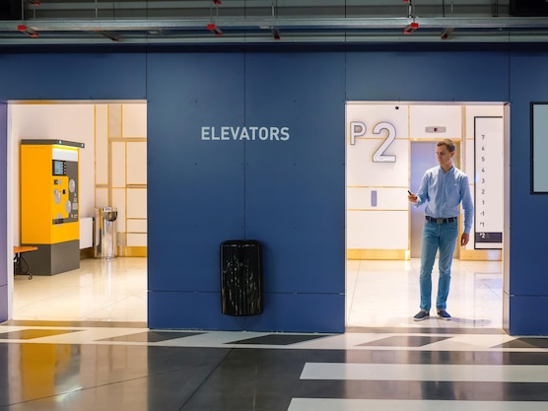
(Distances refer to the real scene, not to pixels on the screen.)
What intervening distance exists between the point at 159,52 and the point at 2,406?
3636mm

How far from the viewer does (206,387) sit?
489 cm

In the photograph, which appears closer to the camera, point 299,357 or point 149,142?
point 299,357

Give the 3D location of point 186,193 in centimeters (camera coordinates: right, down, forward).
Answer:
(-82, -11, 686)

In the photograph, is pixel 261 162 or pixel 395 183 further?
pixel 395 183

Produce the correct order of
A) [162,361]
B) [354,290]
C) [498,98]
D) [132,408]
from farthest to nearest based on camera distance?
1. [354,290]
2. [498,98]
3. [162,361]
4. [132,408]

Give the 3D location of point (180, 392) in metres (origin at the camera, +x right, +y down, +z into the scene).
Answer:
(-0.61, 1.23, 4.77)

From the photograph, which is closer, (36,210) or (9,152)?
(9,152)

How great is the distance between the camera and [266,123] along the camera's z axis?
6800 mm

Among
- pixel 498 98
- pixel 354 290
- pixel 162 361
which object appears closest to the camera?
pixel 162 361

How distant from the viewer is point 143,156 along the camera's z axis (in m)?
13.6

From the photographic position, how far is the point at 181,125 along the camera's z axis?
684cm

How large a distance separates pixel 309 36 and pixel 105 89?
1988 millimetres

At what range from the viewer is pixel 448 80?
671 centimetres

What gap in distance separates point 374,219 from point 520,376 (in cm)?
815

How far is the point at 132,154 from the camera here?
1365cm

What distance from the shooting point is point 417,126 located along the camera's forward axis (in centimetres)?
1322

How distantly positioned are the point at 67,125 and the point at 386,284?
6.16m

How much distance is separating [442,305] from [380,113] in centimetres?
624

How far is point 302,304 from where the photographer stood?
6784mm

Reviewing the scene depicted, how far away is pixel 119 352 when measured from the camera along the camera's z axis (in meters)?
5.93

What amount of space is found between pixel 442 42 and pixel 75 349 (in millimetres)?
4240

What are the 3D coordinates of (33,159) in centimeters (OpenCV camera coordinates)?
(-361, -69, 1086)
